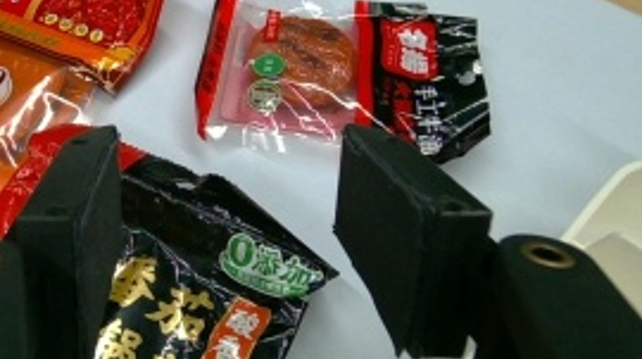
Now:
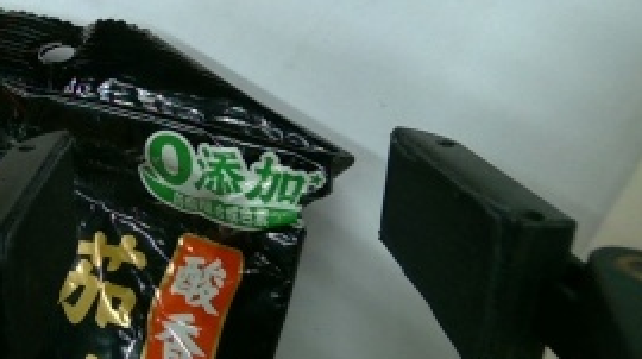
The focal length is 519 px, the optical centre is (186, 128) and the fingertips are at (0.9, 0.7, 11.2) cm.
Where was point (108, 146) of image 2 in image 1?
[206, 238]
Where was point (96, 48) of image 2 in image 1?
[207, 187]
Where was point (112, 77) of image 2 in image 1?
[217, 203]
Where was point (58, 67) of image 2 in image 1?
[186, 192]
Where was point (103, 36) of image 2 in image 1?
[211, 182]
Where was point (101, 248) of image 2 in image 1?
[186, 295]
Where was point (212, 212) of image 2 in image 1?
[258, 284]
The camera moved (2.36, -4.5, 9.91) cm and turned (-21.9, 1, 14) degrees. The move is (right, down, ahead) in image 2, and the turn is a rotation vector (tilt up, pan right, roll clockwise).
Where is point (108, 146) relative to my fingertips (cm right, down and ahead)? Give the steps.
In image 1: (206, 238)
Lens distortion: small
With the camera's turn undone = (206, 238) rotated by (21.9, -1, -14) degrees = (198, 32)
Disparity in y = 32 - 146 = -114 px
Pixels from centre = 32 - 128 = -96 px
Depth = (focal length · move down - pixels from centre · move ahead) / disparity = (519 · (-4.5) - (-96) · 9.91) / (-114) = (-2335.5 - (-951.36)) / (-114) = -1384.14 / (-114) = 12.1 cm
Right of the camera = (x - centre x) · depth / focal length = (108 - 186) · 12.1 / 519 = -1.8 cm
Down from the camera = (y - centre y) · depth / focal length = (146 - 128) · 12.1 / 519 = 0.4 cm
From the fingertips = (right, down, depth) - fingertips = (-1.8, 0.4, 12.1) - (0.9, 0.7, 11.2) = (-2.7, -0.3, 0.9) cm
Between the fingers? maybe
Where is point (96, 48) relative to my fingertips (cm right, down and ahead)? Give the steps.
In image 1: (207, 187)
Lens distortion: small
With the camera's turn undone = (207, 187) rotated by (21.9, -1, -14) degrees = (188, -19)
Disparity in x = 188 - 96 = 92 px
Pixels from centre = 188 - 186 = 2 px
Depth = (focal length · move right - pixels from centre · move ahead) / disparity = (519 · 2.36 - 2 · 9.91) / 92 = (1224.84 - 19.82) / 92 = 1205.02 / 92 = 13.1 cm
Right of the camera = (x - centre x) · depth / focal length = (96 - 186) · 13.1 / 519 = -2.3 cm
Down from the camera = (y - centre y) · depth / focal length = (48 - 128) · 13.1 / 519 = -2.0 cm
From the fingertips = (right, down, depth) - fingertips = (-2.3, -2.0, 13.1) - (0.9, 0.7, 11.2) = (-3.2, -2.7, 1.9) cm
Between the fingers? no
